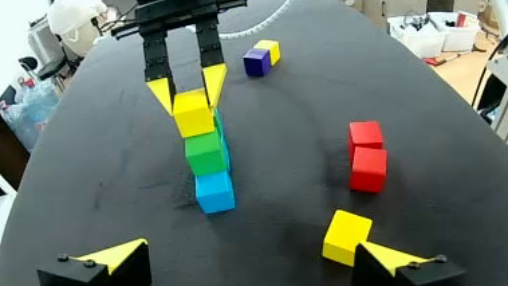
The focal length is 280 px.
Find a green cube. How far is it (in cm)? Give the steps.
Location: (203, 149)
Opposite edges: (200, 136), (211, 173)
Span in pixels = √((211 - 200)² + (173 - 136)²) = 39 px
Physical span ≈ 3.5 cm
Depth = focal length · physical span / span in pixels = 280 · 3.5 / 39 = 25.1 cm
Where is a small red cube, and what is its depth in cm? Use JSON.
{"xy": [369, 161], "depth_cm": 23.9}
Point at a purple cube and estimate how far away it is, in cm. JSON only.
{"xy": [256, 61], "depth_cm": 40.2}
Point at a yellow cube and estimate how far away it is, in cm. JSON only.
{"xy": [349, 230], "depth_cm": 19.7}
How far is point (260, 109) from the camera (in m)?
0.364
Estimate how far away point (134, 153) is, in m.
0.344
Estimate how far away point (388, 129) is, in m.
0.302
